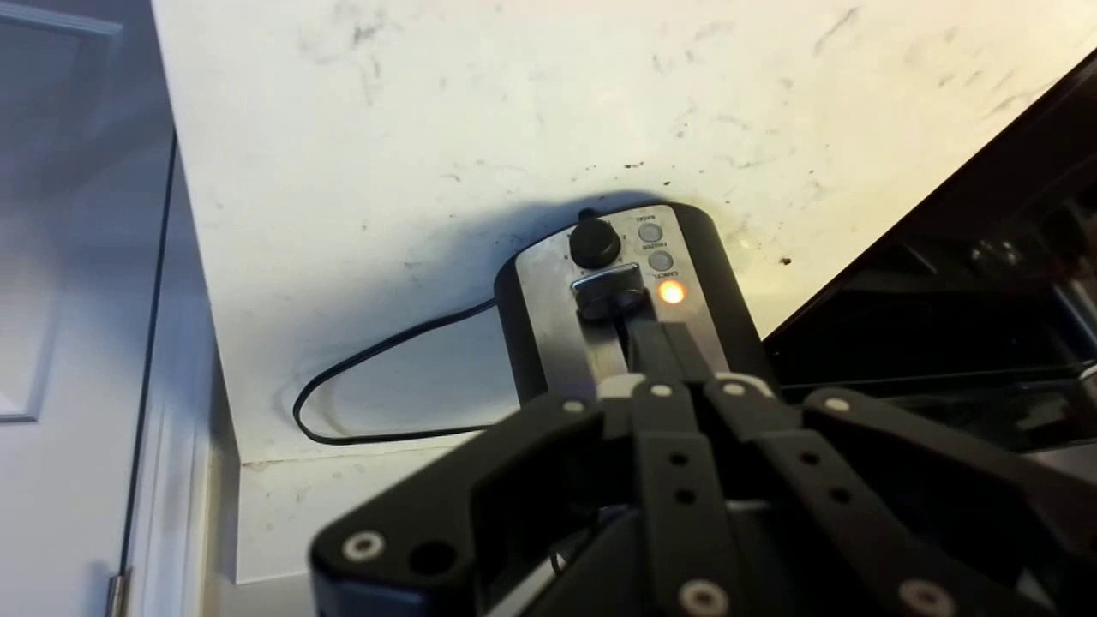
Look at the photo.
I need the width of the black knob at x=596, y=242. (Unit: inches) I'd say 1.1in.
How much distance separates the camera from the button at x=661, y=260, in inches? The button at x=661, y=260 sits about 13.1in away.
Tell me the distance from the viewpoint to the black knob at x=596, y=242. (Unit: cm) 33.1cm from the camera.
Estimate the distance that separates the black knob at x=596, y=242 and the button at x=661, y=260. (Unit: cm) Roughly 3.6cm in a straight line.
